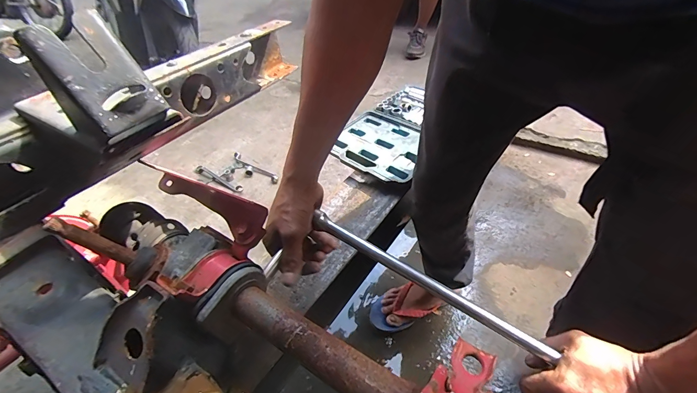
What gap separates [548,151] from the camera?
1233 mm

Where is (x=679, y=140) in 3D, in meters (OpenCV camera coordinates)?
(0.336, -0.057, 0.332)

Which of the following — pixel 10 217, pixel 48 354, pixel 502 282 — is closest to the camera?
pixel 48 354

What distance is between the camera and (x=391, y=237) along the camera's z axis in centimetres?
72.6

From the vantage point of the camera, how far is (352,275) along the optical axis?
2.150ft

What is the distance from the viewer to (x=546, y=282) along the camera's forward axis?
0.89m

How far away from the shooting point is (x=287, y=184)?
40.1cm

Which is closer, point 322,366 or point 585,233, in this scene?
point 322,366

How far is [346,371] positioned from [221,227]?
86.2 cm

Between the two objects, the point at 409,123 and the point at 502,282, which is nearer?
the point at 409,123

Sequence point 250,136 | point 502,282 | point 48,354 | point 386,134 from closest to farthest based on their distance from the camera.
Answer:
1. point 48,354
2. point 386,134
3. point 502,282
4. point 250,136

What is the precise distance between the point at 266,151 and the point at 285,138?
110mm

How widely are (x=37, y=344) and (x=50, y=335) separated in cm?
1.1

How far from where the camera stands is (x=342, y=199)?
66.0 centimetres

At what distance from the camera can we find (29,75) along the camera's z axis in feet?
1.18

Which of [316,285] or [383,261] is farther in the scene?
[316,285]

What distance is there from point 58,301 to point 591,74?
627 millimetres

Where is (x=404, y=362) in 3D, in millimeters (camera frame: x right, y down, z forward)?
(134, 399, 790)

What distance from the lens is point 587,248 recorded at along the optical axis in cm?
95.2

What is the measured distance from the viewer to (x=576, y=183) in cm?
113.2

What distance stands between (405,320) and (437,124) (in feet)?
1.79

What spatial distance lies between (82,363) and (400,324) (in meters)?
0.68

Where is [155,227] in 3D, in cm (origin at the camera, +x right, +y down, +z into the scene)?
(-22.3, 3.5, 37.8)
